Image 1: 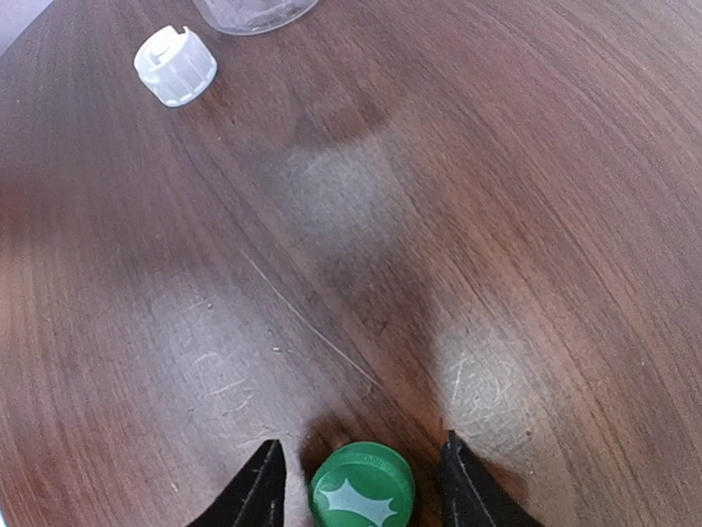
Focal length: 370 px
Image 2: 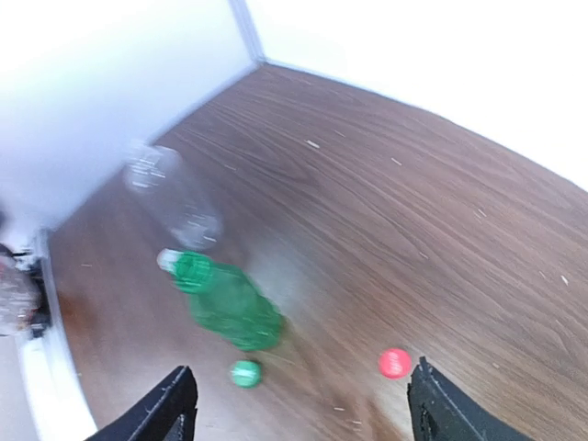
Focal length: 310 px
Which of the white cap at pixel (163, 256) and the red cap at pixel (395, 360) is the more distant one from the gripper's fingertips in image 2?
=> white cap
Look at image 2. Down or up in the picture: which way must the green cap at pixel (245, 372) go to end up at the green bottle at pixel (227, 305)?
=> up
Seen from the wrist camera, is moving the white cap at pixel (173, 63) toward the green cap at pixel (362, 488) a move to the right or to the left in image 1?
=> right
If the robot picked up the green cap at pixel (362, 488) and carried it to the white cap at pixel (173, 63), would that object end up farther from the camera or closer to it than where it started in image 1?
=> farther
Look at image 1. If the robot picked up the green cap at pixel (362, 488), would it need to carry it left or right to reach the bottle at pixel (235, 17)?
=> left
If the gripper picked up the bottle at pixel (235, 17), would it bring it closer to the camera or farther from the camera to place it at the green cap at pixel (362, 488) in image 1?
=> closer
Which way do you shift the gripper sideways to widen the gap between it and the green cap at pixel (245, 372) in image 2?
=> right
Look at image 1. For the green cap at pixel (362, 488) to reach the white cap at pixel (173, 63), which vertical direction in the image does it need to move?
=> up
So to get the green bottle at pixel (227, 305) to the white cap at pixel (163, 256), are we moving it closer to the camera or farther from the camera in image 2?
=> farther
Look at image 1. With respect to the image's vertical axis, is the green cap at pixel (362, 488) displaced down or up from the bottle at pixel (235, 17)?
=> down
